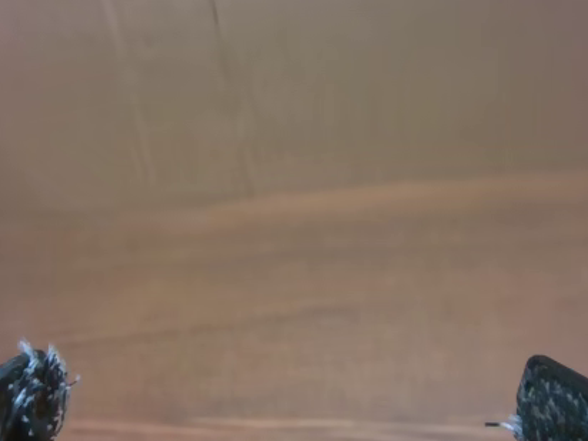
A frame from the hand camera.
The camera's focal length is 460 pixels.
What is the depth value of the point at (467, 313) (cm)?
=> 37.3
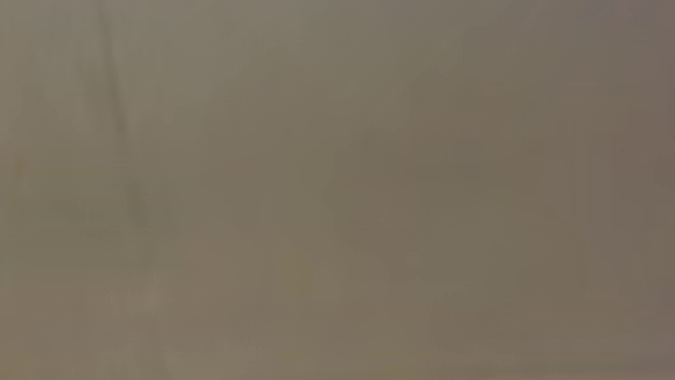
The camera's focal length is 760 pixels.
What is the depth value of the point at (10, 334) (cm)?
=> 68.2
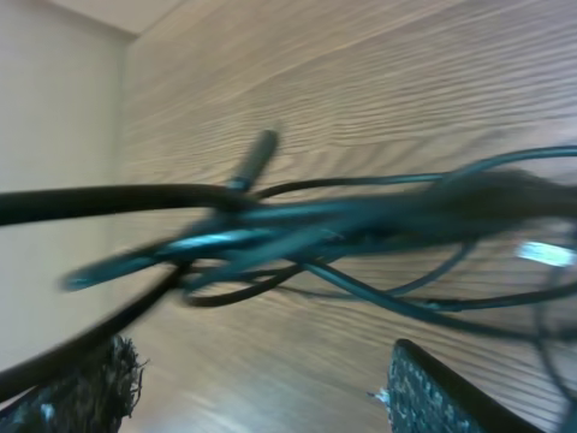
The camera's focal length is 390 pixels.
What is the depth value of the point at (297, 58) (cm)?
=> 38.7
